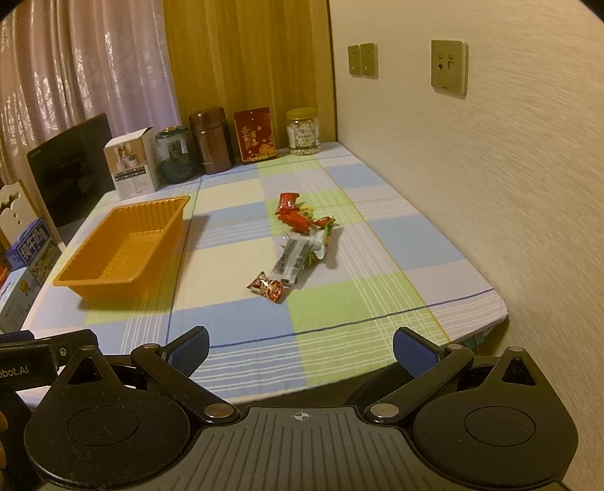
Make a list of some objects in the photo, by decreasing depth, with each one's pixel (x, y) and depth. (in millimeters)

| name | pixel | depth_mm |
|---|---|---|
| clear plastic jar | [303, 131] | 775 |
| green glass jar | [176, 153] | 727 |
| brown metal canister | [209, 129] | 718 |
| white cardboard box | [131, 159] | 671 |
| beige wall socket | [354, 51] | 583 |
| red snack bag | [287, 203] | 540 |
| beige wall socket | [369, 56] | 521 |
| orange plastic basket | [123, 257] | 506 |
| red snack bag | [300, 223] | 466 |
| clear plastic snack packet | [294, 257] | 407 |
| red candy wrapper | [272, 289] | 381 |
| beige wall socket | [449, 59] | 294 |

